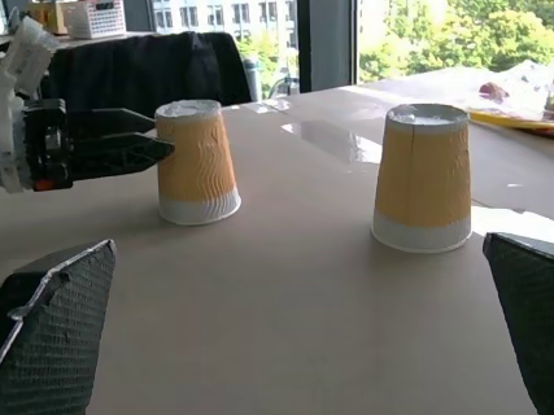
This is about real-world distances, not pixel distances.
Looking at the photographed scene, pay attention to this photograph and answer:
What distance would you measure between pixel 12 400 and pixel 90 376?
1.00 inches

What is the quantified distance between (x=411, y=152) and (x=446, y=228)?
0.186 feet

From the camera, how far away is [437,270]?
335 millimetres

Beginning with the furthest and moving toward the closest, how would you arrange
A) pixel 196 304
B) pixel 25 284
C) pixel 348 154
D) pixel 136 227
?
pixel 348 154 > pixel 136 227 > pixel 196 304 > pixel 25 284

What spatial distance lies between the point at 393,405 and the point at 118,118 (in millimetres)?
283

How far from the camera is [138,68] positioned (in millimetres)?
1031

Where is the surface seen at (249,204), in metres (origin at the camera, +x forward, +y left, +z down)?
(0.446, 0.023, -0.003)

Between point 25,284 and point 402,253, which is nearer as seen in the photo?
point 25,284

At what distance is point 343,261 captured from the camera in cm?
35.4

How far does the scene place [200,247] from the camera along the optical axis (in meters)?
0.38

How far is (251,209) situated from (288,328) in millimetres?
163

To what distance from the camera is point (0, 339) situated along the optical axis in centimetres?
6.4

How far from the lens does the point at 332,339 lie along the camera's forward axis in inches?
11.07

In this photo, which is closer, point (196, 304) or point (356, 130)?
point (196, 304)

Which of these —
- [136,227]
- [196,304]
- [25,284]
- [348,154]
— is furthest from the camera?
[348,154]

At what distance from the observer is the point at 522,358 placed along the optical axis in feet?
0.30

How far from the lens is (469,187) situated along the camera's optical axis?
13.78 inches

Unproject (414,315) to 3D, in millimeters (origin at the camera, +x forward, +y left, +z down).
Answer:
(295, -78, 61)

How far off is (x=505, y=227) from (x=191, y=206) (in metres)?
0.23

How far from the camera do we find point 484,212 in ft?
1.31

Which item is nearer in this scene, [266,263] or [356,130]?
[266,263]

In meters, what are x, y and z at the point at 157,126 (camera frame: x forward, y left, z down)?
(0.397, 0.093, -0.063)
